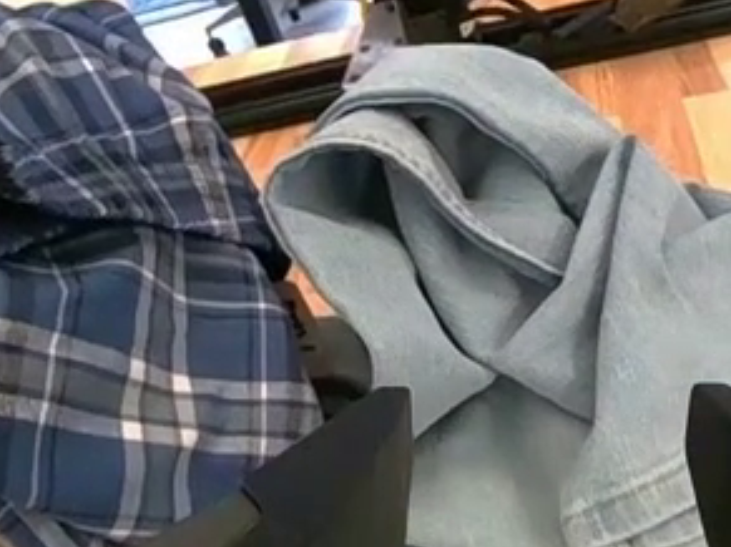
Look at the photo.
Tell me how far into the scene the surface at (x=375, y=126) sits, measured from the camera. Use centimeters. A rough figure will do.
31 centimeters.
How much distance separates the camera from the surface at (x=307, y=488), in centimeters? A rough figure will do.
8 centimeters.
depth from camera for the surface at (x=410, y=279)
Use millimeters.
329 millimeters.
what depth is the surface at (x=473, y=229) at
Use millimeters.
327 millimeters.
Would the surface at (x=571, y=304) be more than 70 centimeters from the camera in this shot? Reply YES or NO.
NO.
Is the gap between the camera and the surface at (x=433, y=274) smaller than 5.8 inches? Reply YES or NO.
NO.
